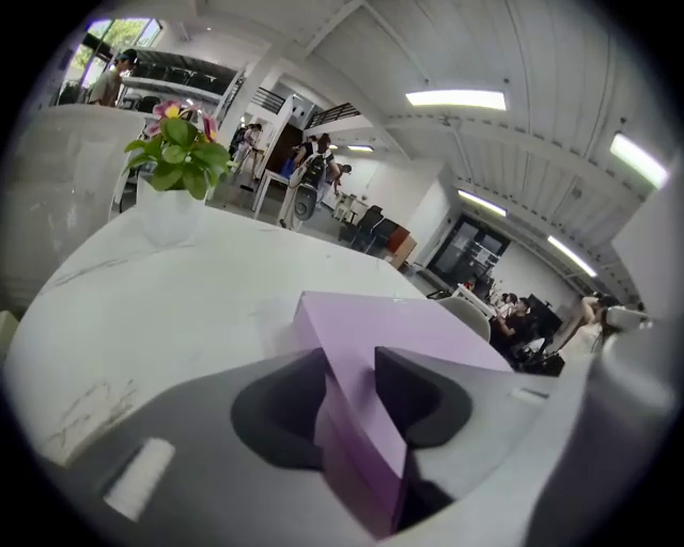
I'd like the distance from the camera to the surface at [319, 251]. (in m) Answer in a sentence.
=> The depth is 0.35 m.
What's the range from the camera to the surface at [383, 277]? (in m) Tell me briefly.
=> Estimated at 0.43 m.
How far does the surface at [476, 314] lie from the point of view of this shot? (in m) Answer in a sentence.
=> That's 0.61 m.
